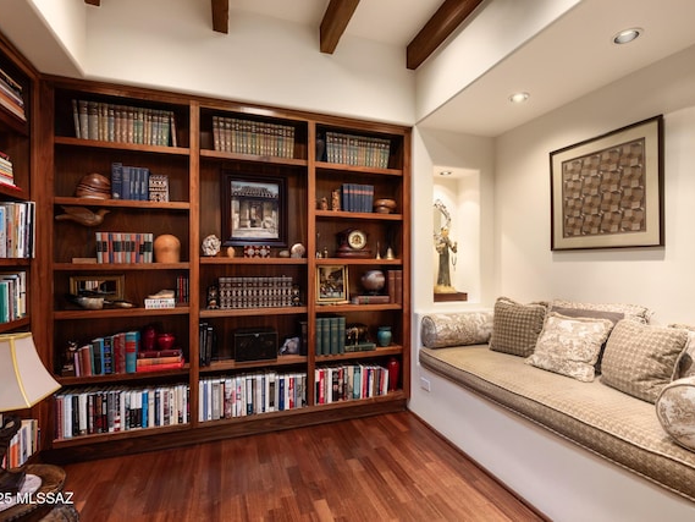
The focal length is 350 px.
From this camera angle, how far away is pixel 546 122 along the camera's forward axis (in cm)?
264

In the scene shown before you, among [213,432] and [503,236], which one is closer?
[213,432]

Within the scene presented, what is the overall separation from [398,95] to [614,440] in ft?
8.49

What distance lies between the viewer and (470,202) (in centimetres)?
325

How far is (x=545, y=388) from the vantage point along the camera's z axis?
5.89ft

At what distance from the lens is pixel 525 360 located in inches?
89.8

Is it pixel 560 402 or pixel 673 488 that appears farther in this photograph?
pixel 560 402

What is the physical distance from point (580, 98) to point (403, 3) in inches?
54.0

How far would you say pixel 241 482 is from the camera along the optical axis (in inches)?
78.4

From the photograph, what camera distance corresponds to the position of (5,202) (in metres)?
1.95

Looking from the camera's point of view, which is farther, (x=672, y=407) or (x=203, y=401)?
(x=203, y=401)

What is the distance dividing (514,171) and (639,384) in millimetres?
1896

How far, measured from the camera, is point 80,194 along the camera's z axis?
2.30 meters

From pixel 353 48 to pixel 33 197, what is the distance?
234 centimetres

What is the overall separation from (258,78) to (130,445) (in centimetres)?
259

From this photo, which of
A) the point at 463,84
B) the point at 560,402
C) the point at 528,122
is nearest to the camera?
the point at 560,402

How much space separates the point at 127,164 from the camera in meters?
2.53

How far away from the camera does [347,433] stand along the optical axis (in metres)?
2.57

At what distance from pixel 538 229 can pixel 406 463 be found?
1.98 m

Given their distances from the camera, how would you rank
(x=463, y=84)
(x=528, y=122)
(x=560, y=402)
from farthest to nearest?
(x=528, y=122)
(x=463, y=84)
(x=560, y=402)

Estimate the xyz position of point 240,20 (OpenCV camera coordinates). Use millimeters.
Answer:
(-732, -1649, 2435)

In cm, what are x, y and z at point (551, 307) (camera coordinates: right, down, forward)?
(143, 32, 241)

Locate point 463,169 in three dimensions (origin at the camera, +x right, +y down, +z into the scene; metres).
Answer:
(1.04, -0.81, 3.09)
